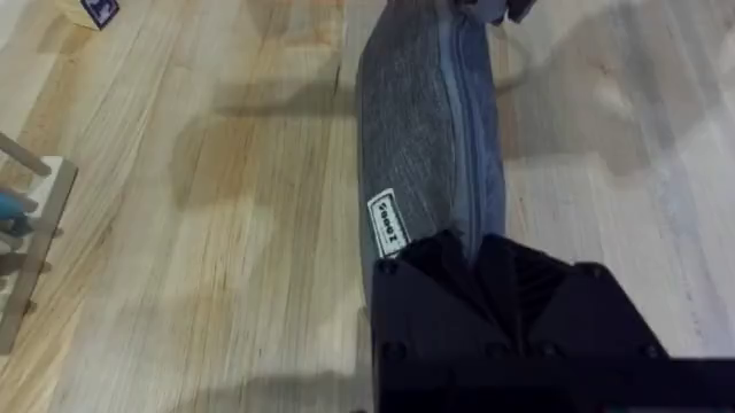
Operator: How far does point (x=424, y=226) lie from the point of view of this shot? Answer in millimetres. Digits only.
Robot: 198
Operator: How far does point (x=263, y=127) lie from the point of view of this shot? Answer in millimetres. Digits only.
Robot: 307
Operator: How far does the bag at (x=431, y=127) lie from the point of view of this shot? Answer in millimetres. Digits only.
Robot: 200
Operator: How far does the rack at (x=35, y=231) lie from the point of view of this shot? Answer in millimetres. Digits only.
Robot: 258
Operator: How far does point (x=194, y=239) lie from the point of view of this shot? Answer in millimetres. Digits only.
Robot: 270
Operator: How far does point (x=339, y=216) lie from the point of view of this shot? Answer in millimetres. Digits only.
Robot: 277
